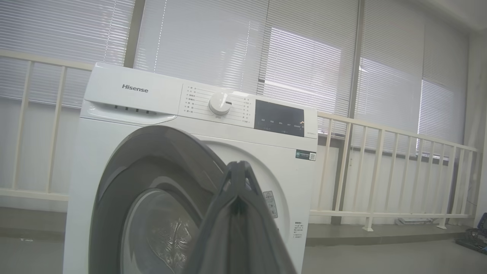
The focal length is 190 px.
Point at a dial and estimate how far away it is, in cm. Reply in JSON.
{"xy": [220, 103], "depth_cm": 44.3}
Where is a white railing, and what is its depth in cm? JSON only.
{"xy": [48, 195], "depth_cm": 100.7}
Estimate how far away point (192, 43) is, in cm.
118.9
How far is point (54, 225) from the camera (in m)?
1.016
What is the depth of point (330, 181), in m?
1.387
